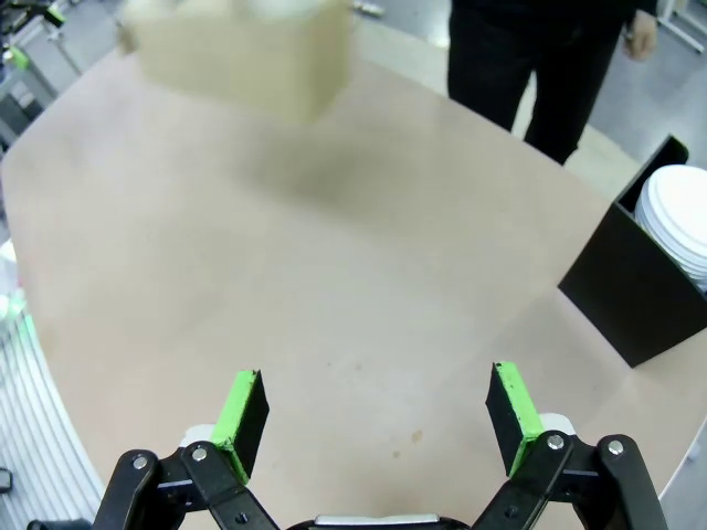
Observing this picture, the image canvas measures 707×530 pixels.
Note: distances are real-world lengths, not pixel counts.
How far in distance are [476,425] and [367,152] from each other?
310 mm

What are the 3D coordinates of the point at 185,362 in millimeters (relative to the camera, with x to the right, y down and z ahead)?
(-170, 89, 372)

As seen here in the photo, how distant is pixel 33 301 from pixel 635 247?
68.7 centimetres

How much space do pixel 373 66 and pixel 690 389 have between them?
21.76 inches

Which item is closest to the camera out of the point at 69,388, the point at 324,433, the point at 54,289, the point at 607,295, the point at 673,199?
the point at 673,199

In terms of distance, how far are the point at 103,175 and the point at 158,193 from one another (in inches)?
5.62

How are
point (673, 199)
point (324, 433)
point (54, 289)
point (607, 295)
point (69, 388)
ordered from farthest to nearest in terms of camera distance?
point (54, 289)
point (69, 388)
point (324, 433)
point (607, 295)
point (673, 199)

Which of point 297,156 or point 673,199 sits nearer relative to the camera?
point 673,199

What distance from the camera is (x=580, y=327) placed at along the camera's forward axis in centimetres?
32.5

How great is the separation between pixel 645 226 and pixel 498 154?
0.215 metres

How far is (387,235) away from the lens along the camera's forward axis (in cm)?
39.5

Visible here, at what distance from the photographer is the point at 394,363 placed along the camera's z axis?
13.47 inches

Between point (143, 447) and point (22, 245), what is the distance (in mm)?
431

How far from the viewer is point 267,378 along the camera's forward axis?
35.4cm

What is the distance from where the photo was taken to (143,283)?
42.1cm

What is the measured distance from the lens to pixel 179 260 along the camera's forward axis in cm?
42.4

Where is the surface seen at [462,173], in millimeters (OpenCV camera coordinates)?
(116, -108, 413)

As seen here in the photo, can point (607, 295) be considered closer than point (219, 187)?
Yes

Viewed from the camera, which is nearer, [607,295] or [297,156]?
[607,295]

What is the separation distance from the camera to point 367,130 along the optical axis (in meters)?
0.459

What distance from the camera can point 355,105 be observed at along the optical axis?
48.1 centimetres

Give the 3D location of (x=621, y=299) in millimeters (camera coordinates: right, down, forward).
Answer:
(209, 20, 266)

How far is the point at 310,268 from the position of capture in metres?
0.394
